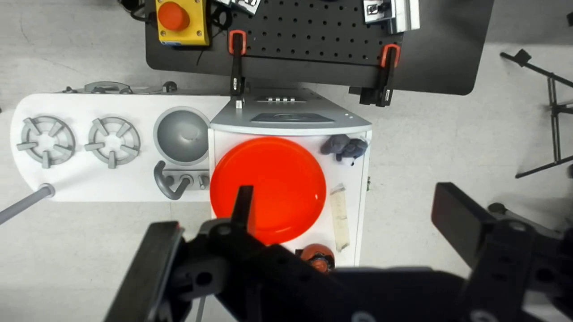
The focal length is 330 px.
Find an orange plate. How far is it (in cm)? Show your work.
Position in the image: (267, 163)
Edge pixels: (220, 160), (319, 215)
Span in pixels = √((319 − 220)² + (215 − 160)²) = 113 px
Real span ≈ 17.9 cm
Distance from the camera = focal length × real span / span in pixels = 330 × 17.9 / 113 = 52.3 cm
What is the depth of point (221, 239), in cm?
10.8
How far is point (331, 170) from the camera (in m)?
0.527
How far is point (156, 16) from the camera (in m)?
0.529
